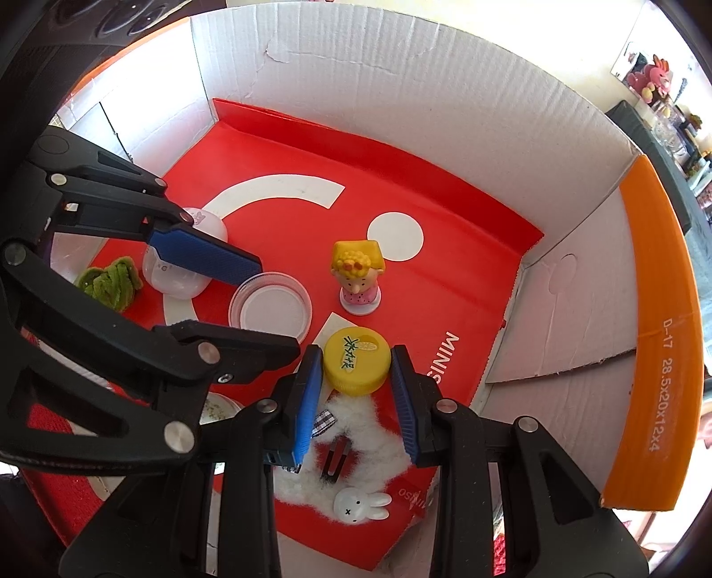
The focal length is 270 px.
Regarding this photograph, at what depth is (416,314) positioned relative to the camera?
157mm

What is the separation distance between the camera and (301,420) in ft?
0.240

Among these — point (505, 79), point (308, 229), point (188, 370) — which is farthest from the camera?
point (308, 229)

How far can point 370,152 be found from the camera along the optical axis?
0.616ft

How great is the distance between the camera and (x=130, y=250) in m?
0.160

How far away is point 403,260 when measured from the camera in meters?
0.171

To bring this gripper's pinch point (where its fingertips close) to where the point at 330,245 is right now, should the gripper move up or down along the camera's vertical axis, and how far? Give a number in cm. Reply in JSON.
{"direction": "up", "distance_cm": 6.1}

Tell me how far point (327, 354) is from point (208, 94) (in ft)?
0.817

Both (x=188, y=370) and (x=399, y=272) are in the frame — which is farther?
(x=399, y=272)

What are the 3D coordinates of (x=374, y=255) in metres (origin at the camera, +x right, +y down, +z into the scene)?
(0.009, -0.011, 0.109)

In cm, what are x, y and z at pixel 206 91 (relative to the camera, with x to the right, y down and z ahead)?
(-13.4, -17.6, 17.9)

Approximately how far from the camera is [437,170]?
17.6 centimetres

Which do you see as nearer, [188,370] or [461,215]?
[188,370]

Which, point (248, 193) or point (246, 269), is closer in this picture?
point (246, 269)

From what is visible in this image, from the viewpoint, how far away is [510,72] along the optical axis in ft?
0.326

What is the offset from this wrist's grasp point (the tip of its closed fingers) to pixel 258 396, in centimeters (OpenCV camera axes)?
(-5.2, 2.4, 0.4)

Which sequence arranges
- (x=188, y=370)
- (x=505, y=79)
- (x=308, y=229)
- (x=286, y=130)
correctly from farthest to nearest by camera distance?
(x=286, y=130) > (x=308, y=229) > (x=505, y=79) > (x=188, y=370)

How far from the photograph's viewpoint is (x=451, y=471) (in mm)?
50

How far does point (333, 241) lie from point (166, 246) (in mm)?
103

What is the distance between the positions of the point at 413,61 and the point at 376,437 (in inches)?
8.47

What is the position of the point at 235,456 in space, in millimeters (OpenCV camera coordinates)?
(-28, 42, 52)

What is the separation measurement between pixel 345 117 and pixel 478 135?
0.100m

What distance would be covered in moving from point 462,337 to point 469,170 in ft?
0.371

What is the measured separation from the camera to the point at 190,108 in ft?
0.576

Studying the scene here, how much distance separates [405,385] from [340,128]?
19.2 centimetres

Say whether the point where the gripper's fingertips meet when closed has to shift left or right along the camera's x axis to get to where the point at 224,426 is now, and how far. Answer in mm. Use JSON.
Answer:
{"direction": "left", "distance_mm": 39}

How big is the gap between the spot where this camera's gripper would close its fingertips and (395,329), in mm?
33
